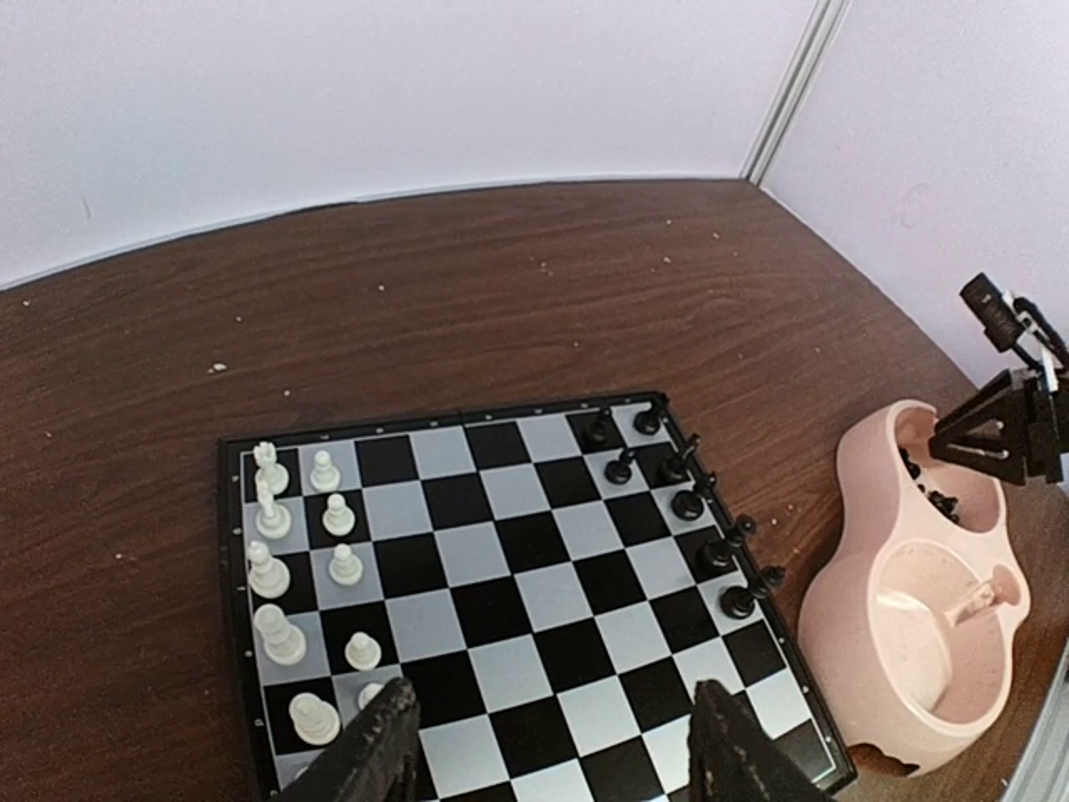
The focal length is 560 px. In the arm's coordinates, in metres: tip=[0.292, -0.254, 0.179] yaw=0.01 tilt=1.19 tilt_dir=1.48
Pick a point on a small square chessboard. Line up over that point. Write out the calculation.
Small square chessboard: pixel (537, 592)
Spot straight below the gripper: (473, 782)
Offset right in the picture ≈ 0.025 m
Offset up in the picture ≈ 0.095 m
Picture right, in the arm's axes = (cos(yaw), sin(yaw)) = (cos(0.01), sin(0.01)) = (1.000, 0.010)
Picture up, in the arm's axes = (-sin(yaw), cos(yaw)) = (-0.010, 1.000)
Move = offset right × picture right + offset up × picture up = 0.025 × (1.000, 0.010) + 0.095 × (-0.010, 1.000) = (0.024, 0.095) m
Goal = tip + move = (0.292, -0.254) + (0.024, 0.095) = (0.316, -0.159) m
Distance to move = √(0.024² + 0.095²) = 0.098 m
Already lined up (within 0.02 m)? 0.098 ≥ 0.02, so no
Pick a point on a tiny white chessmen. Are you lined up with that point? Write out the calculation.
Tiny white chessmen: pixel (269, 575)
Spot straight below the gripper: (473, 782)
Offset right in the picture ≈ -0.101 m
Offset up in the picture ≈ 0.076 m
Picture right, in the arm's axes = (cos(yaw), sin(yaw)) = (cos(0.01), sin(0.01)) = (1.000, 0.010)
Picture up, in the arm's axes = (-sin(yaw), cos(yaw)) = (-0.010, 1.000)
Move = offset right × picture right + offset up × picture up = -0.101 × (1.000, 0.010) + 0.076 × (-0.010, 1.000) = (-0.102, 0.075) m
Goal = tip + move = (0.292, -0.254) + (-0.102, 0.075) = (0.190, -0.179) m
Distance to move = √((-0.102)² + 0.075²) = 0.127 m
Lined up (within 0.02 m)? 0.127 ≥ 0.02, so no
